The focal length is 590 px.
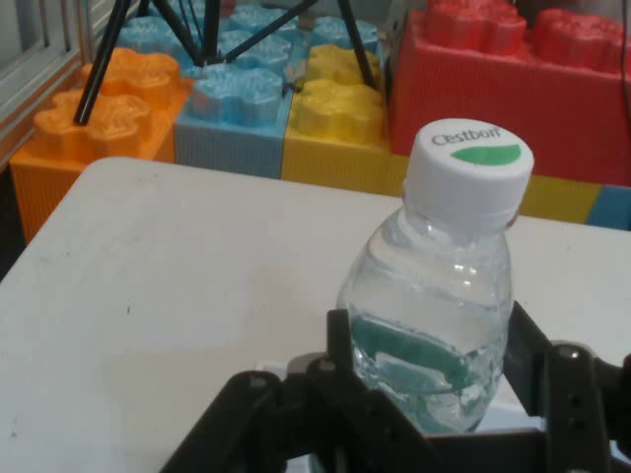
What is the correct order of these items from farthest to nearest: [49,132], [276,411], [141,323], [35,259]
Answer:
[49,132] → [35,259] → [141,323] → [276,411]

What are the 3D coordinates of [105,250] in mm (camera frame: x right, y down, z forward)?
(-158, 12, 449)

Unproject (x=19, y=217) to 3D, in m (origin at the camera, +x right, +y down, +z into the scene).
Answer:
(-0.372, -0.023, 0.753)

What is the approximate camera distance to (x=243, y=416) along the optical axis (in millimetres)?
119

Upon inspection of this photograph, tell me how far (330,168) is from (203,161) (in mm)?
178

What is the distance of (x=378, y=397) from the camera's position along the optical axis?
4.53 inches

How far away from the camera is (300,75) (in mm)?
953

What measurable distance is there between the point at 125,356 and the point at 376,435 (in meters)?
0.303

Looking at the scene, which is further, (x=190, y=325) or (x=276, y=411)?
(x=190, y=325)

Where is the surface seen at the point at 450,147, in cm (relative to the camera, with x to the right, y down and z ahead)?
(3.4, -2.3, 15.4)

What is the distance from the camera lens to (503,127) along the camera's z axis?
2.607ft

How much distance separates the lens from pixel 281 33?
1043mm

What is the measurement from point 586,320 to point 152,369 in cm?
32.0

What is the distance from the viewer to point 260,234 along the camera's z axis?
1.609ft

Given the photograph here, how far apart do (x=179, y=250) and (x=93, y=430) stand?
0.162m

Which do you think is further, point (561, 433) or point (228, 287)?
point (228, 287)

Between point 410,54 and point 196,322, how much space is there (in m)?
0.515

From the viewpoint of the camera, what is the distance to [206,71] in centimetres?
85.5

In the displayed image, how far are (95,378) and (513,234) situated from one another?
0.368 meters

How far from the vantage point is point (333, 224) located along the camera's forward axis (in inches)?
20.28

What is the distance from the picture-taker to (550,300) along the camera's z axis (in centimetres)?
47.4

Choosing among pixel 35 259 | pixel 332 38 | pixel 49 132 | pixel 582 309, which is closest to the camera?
pixel 35 259

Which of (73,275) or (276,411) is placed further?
(73,275)
